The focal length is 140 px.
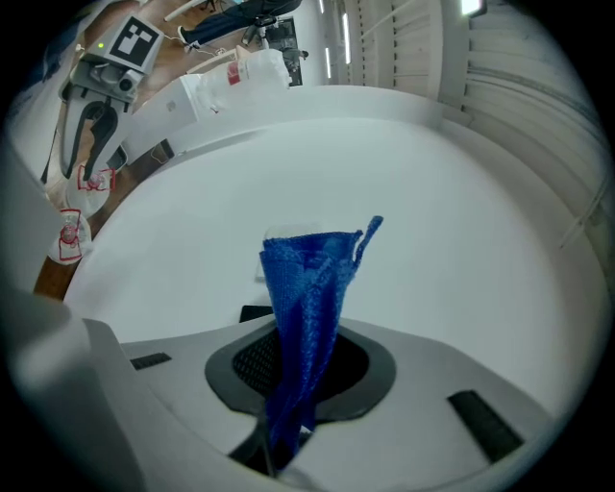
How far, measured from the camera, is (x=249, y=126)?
3.042 ft

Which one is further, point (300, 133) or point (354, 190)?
point (300, 133)

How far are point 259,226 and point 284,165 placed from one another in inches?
8.71

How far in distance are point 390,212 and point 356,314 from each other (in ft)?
0.560

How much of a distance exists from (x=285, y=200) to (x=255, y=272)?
0.144 meters

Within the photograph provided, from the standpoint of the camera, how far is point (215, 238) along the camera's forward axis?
0.214m

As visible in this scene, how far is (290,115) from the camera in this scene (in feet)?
2.978

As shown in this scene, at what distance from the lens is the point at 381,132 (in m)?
0.557

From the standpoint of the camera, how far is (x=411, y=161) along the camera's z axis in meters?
0.336

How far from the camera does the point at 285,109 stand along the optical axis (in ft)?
2.886

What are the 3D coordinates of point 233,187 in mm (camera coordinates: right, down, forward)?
(-177, -129, 313)

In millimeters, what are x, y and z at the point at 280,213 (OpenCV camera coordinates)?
(-45, -47, 236)

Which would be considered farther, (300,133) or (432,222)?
(300,133)

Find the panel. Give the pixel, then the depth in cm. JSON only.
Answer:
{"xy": [255, 314], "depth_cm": 13.2}

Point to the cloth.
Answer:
(307,308)

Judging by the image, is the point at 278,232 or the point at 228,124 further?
the point at 228,124

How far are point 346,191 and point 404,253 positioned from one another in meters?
0.151

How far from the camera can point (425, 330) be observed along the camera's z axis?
113mm

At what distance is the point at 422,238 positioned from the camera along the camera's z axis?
18.1cm
